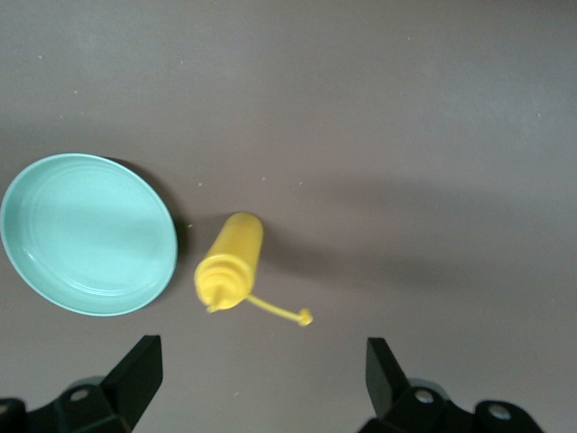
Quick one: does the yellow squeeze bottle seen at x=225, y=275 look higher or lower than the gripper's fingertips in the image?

Higher.

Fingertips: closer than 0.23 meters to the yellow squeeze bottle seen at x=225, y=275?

Yep.

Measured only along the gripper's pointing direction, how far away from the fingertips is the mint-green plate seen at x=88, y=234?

0.260 meters.

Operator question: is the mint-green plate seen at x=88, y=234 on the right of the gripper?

Nope.

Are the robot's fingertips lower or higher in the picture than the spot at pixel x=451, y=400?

Higher.

